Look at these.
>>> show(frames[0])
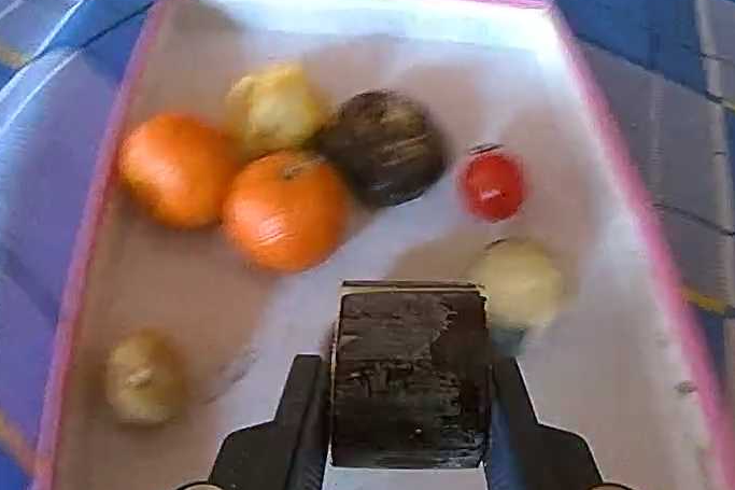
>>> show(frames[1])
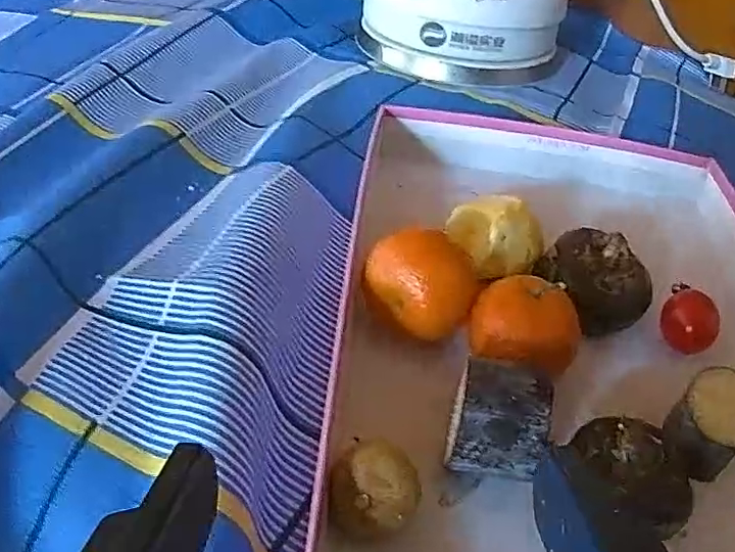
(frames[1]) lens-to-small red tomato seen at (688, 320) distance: 23 cm
